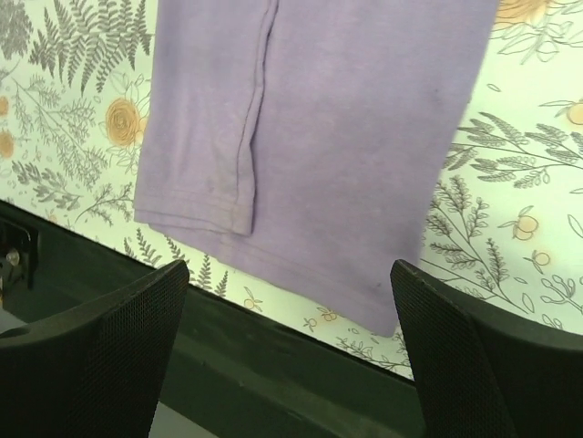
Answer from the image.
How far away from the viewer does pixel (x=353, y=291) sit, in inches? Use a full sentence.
The camera is separated from pixel (x=353, y=291) by 9.4 inches.
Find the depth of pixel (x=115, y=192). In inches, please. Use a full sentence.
Along the camera's viewing axis, pixel (x=115, y=192) is 12.5 inches out.
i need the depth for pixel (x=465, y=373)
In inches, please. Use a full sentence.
Seen from the camera, pixel (x=465, y=373) lies at a depth of 3.4 inches.
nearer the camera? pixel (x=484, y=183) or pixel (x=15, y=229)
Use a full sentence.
Of pixel (x=15, y=229) and pixel (x=484, y=183), the one nearer the lens is pixel (x=484, y=183).
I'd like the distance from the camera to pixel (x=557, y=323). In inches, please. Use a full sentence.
The depth at pixel (x=557, y=323) is 7.6 inches.
